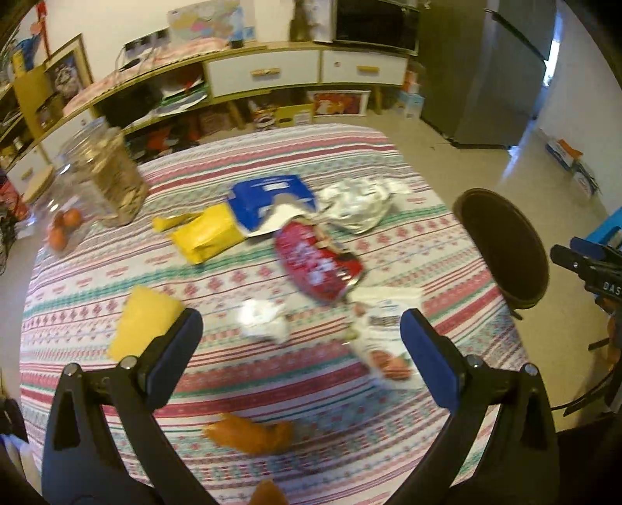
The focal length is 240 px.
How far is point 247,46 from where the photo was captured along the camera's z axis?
2.315ft

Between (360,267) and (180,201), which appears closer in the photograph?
(360,267)

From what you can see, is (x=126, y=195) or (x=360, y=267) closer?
(x=360, y=267)

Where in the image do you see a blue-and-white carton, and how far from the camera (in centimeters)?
(268, 202), 25.7 centimeters

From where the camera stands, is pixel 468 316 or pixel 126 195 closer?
pixel 468 316

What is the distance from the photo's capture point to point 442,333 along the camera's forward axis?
20.0cm

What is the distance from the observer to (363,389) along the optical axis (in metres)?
0.176

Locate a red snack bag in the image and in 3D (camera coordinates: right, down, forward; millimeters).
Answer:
(317,262), at (14, 15, 201)

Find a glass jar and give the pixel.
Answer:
(110, 179)

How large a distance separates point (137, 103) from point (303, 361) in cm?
115.4

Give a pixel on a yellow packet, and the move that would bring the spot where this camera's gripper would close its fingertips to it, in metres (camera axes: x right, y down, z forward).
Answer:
(205, 237), offset (-0.102, -0.043, 0.115)

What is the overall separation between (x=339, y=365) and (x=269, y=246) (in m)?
0.145

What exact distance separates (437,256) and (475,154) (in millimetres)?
1201

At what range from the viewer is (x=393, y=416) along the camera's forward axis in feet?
0.518

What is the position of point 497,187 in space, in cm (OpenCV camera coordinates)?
(95.1, -27.6, 84.2)

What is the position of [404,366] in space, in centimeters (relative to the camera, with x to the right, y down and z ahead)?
(9.0, 10.6, 17.4)

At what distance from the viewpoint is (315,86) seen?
938 mm

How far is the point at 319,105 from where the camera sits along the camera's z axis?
1031 millimetres

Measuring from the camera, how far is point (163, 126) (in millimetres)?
840

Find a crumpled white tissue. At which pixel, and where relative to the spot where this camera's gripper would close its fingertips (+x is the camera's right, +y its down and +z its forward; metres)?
[262,318], offset (-0.032, 0.028, 0.066)

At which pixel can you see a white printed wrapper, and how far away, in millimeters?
[383, 330], 195 millimeters

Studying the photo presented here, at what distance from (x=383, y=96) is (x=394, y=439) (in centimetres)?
150.6

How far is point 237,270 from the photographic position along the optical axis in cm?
24.4
